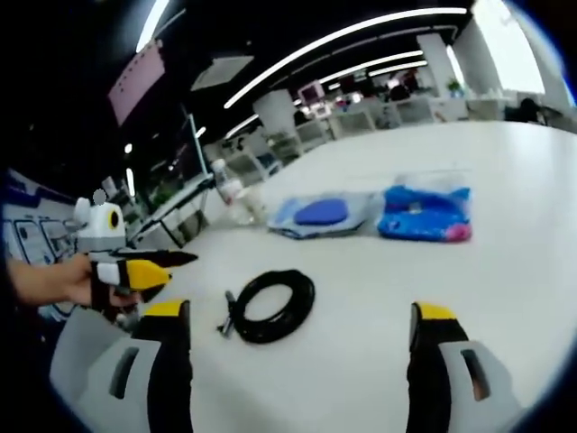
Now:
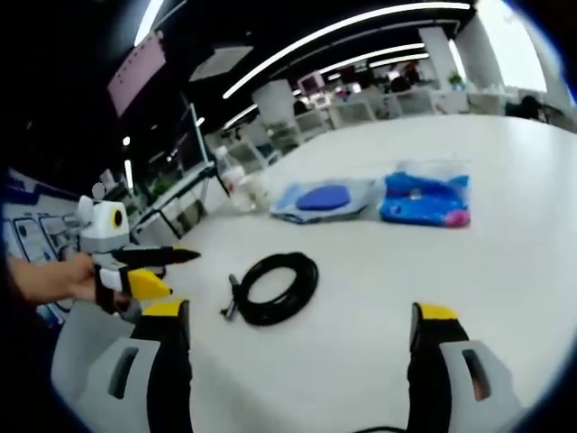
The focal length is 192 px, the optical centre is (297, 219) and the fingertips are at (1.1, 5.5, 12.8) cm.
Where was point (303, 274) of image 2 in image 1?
[299, 291]
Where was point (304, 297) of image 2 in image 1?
[300, 315]
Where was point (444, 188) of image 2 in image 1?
[445, 202]
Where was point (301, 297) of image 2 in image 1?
[297, 316]
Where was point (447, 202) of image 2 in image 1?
[448, 216]
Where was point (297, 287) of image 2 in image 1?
[293, 305]
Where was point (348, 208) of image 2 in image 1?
[346, 224]
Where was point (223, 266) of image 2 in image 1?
[220, 280]
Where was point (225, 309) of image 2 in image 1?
[221, 326]
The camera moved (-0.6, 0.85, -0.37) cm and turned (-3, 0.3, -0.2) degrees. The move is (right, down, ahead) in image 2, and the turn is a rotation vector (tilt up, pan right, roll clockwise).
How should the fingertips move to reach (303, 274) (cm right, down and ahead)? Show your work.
In image 1: (299, 291)
Lens distortion: small
With the camera's turn undone = (299, 291) rotated by (3, -0.3, 0.2) degrees = (298, 280)
Disparity in y = 280 - 274 = 6 px, too small to triangulate
Depth by eye ≈ 21.7 cm
Right of the camera ≈ 0.7 cm
Down from the camera ≈ 6.4 cm
From the fingertips = (right, down, depth) - fingertips = (0.7, 6.4, 21.7) - (1.1, 5.5, 12.8) = (-0.4, 0.9, 8.9) cm
Would closing now pinch that exact spot? no
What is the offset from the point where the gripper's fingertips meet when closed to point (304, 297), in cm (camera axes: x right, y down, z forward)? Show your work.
In image 1: (300, 315)
Lens distortion: small
With the camera's turn undone = (300, 315) rotated by (3, -0.3, 0.2) degrees = (299, 303)
Disparity in y = 303 - 297 = 6 px, too small to triangulate
Depth by eye ≈ 19.0 cm
Right of the camera ≈ 0.7 cm
Down from the camera ≈ 8.2 cm
From the fingertips = (right, down, depth) - fingertips = (0.7, 8.2, 19.0) - (1.1, 5.5, 12.8) = (-0.4, 2.7, 6.2) cm
Would closing now pinch that exact spot? no
